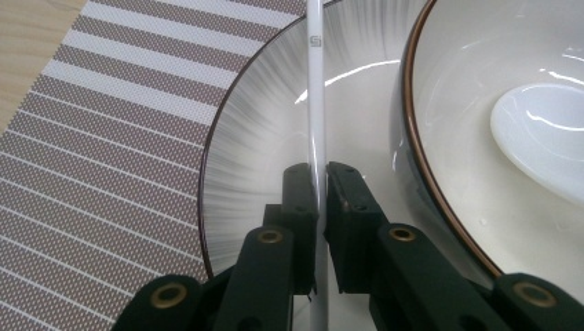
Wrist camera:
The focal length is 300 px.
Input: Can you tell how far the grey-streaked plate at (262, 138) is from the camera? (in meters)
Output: 0.135m
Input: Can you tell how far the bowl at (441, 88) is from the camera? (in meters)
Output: 0.121m
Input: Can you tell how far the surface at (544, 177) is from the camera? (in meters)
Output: 0.108m
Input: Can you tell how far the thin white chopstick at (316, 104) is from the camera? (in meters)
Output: 0.089m
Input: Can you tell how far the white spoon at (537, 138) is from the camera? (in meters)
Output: 0.113m
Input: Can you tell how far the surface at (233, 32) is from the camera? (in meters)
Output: 0.173m
